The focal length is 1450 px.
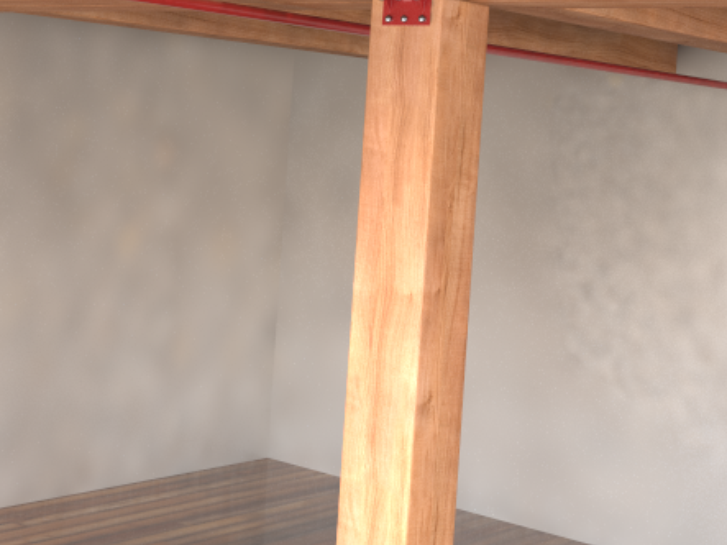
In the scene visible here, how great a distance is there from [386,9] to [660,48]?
188 inches

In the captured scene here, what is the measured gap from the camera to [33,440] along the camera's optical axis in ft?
31.9

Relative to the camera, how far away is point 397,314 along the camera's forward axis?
4.95 m

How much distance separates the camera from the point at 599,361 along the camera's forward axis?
9941 millimetres

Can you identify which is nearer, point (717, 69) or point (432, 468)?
point (432, 468)

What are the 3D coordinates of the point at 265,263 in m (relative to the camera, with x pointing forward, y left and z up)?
(11.43, 0.77, 0.07)

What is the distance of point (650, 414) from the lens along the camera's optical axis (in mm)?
9741

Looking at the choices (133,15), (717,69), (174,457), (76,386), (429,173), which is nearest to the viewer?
(429,173)

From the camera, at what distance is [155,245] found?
10438 millimetres

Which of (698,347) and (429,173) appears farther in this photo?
(698,347)

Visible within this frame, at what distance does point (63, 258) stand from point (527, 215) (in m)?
3.21

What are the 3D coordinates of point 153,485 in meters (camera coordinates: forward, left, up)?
(10.54, 1.51, -1.52)

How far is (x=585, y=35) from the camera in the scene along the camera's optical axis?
8.54 meters

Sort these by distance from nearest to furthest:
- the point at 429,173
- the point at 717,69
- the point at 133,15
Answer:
the point at 429,173, the point at 133,15, the point at 717,69

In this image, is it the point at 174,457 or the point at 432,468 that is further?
the point at 174,457

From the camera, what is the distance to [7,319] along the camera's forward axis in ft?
30.9

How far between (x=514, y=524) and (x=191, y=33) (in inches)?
168

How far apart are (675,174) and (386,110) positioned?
4996 millimetres

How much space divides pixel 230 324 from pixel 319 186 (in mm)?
1268

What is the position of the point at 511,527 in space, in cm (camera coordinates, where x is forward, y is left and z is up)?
(1028, -99, -172)

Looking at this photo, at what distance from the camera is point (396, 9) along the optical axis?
490 cm

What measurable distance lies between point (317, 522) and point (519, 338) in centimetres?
188

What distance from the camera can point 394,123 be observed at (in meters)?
4.93
